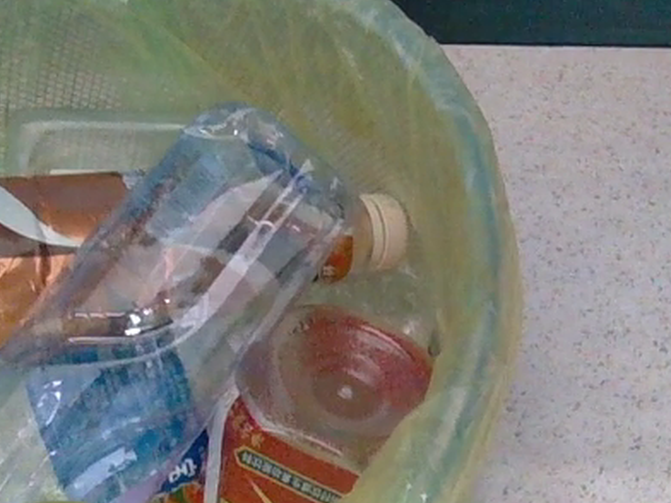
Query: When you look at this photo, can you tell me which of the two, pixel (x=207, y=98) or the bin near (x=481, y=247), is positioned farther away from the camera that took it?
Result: pixel (x=207, y=98)
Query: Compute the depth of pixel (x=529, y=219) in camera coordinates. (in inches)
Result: 19 in
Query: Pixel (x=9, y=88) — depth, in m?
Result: 0.28 m
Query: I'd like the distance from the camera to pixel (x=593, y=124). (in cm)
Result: 52 cm
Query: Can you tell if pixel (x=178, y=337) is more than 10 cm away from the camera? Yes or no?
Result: yes
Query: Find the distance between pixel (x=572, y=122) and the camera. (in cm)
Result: 53 cm
